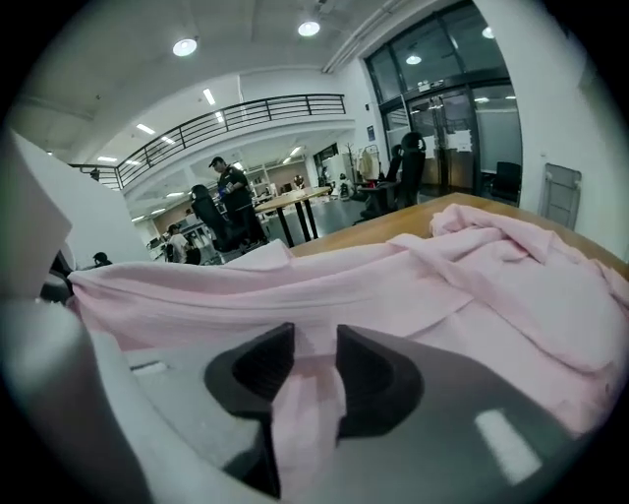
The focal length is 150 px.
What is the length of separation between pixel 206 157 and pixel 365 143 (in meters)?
4.76

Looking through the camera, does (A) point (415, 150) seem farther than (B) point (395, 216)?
Yes

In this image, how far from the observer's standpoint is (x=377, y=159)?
386.3cm

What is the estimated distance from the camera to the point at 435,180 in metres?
2.90

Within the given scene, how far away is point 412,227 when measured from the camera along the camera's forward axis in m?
0.31

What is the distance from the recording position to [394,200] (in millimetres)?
1211

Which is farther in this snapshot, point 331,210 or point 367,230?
point 331,210

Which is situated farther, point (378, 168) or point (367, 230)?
point (378, 168)

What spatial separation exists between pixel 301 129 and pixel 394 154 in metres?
3.56

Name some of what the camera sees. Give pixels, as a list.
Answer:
- shirt [442, 285]

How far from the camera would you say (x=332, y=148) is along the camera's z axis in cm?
508.9

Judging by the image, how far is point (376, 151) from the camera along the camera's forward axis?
378.0 centimetres

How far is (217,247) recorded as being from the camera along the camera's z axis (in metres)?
1.62

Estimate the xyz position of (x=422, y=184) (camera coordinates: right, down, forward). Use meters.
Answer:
(2.874, -1.852, 3.318)

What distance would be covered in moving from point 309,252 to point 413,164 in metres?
1.26

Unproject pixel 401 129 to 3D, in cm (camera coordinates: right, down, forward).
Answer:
(234.3, -339.3, 303.9)

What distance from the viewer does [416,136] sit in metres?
0.90

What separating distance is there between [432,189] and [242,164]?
619.1 centimetres
